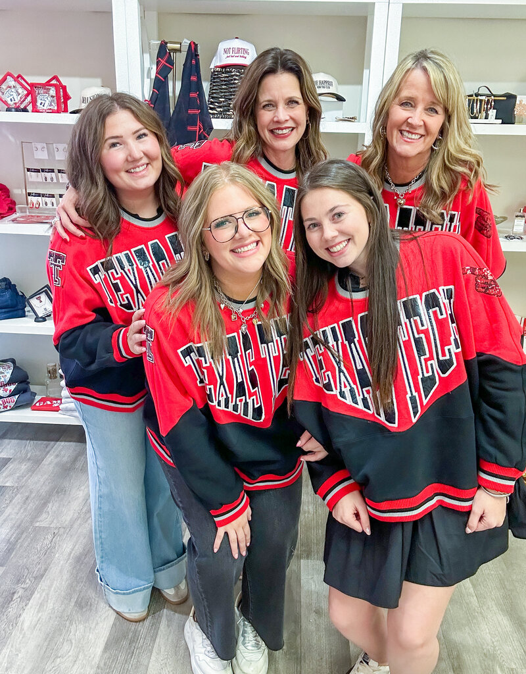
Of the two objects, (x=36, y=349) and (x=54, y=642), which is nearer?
(x=54, y=642)

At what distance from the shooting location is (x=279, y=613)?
1628 millimetres

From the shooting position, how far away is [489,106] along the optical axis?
2383mm

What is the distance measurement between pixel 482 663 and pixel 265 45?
2678 mm

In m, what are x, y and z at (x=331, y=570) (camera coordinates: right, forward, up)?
(0.18, 1.41, -0.60)

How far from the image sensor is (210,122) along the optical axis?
231cm

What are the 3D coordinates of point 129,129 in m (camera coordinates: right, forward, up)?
(-0.36, 1.47, 0.56)

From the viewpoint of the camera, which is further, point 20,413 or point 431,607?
point 20,413

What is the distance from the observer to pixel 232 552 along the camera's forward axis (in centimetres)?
146

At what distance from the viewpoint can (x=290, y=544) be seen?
1.59m

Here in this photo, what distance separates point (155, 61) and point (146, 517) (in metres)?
2.00

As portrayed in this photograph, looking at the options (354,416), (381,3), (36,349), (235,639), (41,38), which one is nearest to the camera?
(354,416)

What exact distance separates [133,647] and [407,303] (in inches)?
54.8

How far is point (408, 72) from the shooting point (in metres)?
1.49

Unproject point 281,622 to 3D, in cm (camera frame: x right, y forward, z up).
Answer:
(5, 164, -86)

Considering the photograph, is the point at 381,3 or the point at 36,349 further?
the point at 36,349

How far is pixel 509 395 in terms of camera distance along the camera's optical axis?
4.03 feet

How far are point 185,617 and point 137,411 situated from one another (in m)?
0.77

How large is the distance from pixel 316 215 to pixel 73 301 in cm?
73

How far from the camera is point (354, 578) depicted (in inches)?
54.4

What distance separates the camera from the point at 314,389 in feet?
4.47

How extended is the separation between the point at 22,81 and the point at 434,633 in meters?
2.71

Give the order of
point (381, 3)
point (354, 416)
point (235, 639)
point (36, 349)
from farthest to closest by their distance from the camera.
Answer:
point (36, 349)
point (381, 3)
point (235, 639)
point (354, 416)
